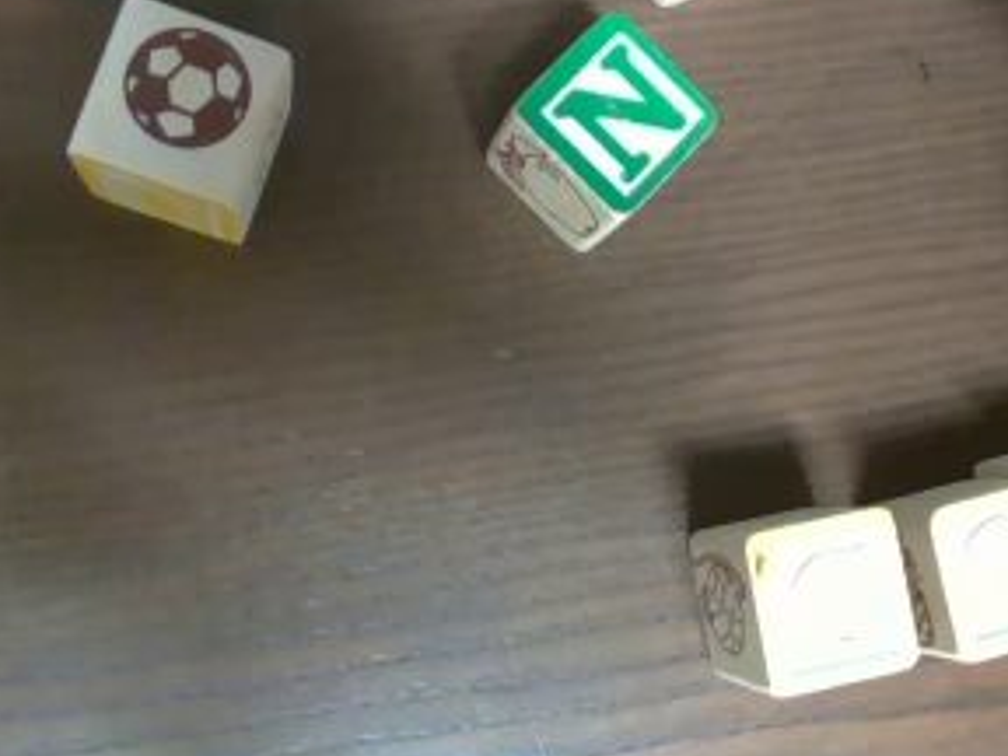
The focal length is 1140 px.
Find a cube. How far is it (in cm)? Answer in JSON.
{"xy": [183, 117], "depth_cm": 19.3}
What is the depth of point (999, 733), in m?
0.242
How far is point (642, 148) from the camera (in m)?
0.208
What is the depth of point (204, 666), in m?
0.215
